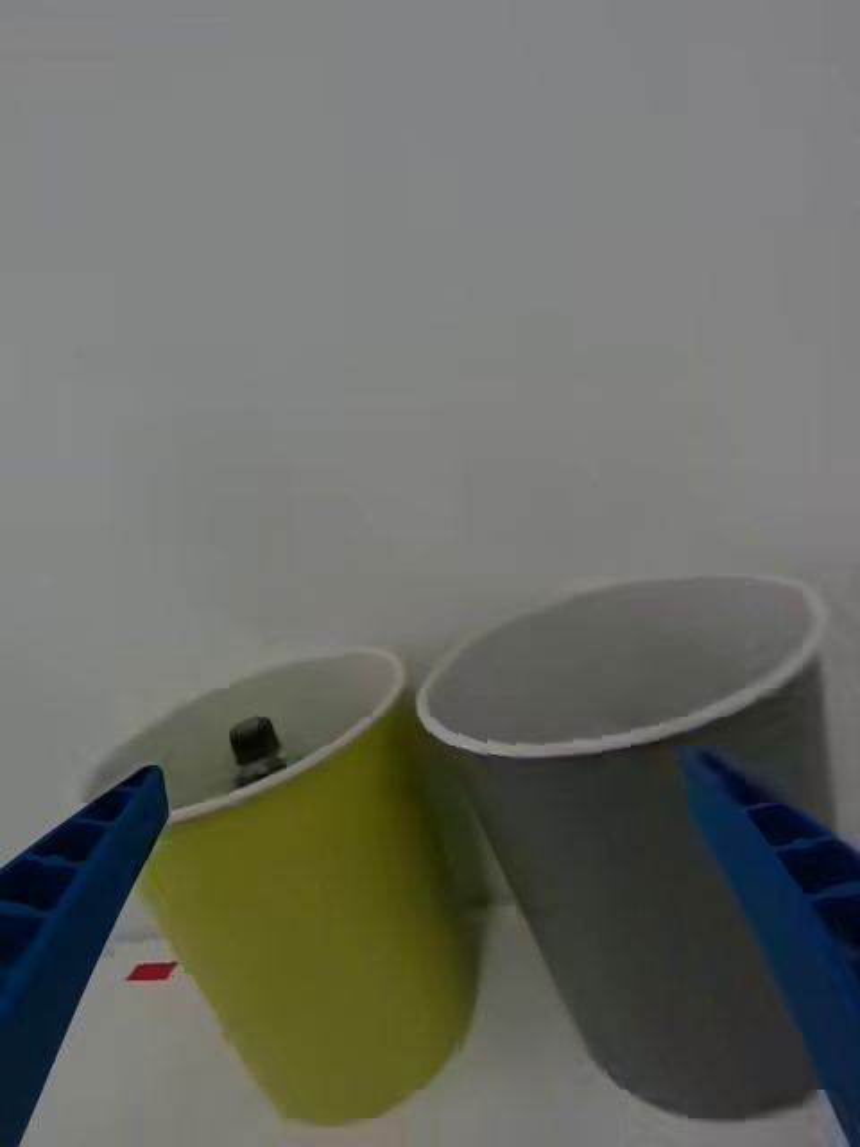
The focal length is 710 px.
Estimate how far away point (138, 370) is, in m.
0.477
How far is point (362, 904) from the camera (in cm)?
37.3
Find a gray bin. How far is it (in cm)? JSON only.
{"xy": [649, 938], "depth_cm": 31.3}
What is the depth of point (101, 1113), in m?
0.469
